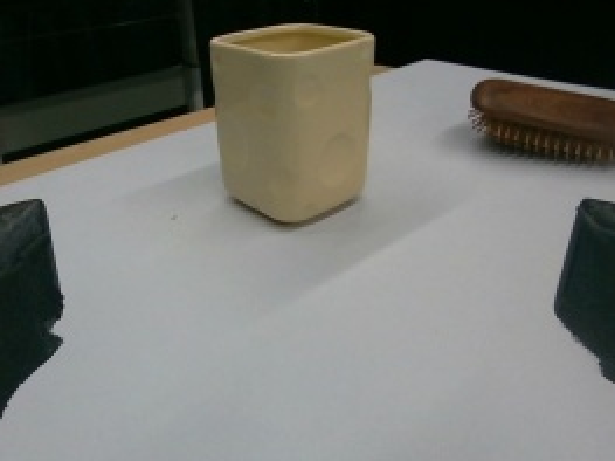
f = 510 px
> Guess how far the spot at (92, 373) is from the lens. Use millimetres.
223 mm.
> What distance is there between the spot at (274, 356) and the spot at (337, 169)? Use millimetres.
140 mm.
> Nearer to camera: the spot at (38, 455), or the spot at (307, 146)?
The spot at (38, 455).
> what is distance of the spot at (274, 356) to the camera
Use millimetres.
234 mm.
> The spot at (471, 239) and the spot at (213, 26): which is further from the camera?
The spot at (213, 26).
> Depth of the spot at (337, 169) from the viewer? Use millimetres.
329 mm.
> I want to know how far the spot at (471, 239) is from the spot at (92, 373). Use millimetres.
230 mm.
